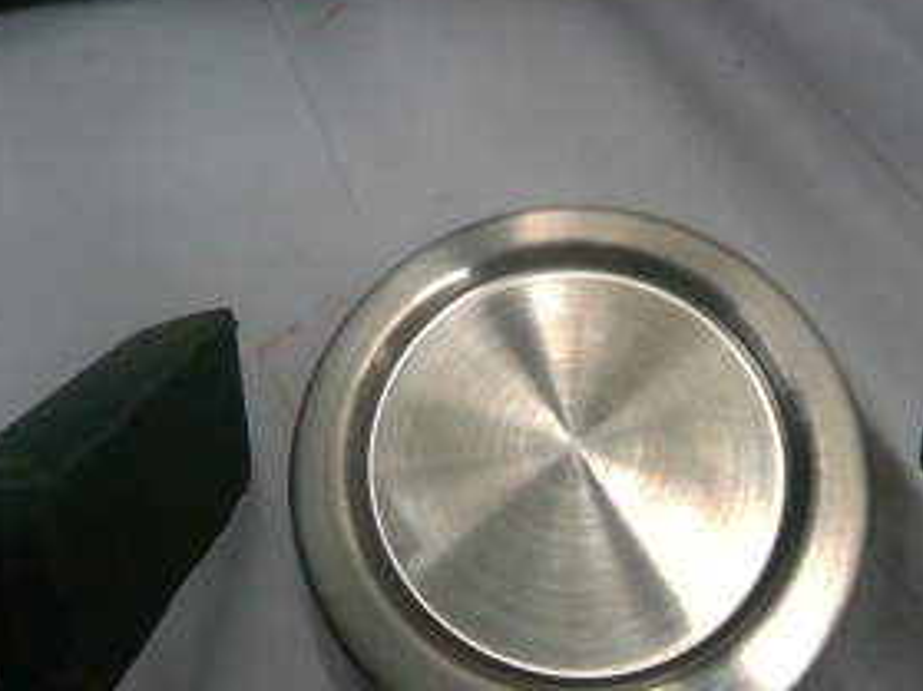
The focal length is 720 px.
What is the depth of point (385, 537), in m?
0.09
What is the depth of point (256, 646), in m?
0.10
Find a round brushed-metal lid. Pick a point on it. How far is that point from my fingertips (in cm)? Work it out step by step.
Where the fingertips would meet: pixel (575, 335), depth ≈ 11.2 cm
Round brushed-metal lid: pixel (580, 494), depth ≈ 8.7 cm
Forward = object depth − fingertip depth = 8.7 − 11.2 = -2.5 cm
Right of the fingertips ≈ -0.1 cm
Down from the fingertips ≈ 1.8 cm
Total distance = √(forward² + right² + down²) = √((-2.5)² + (-0.1)² + 1.8²) = 3.1 cm
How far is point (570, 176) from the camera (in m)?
0.13
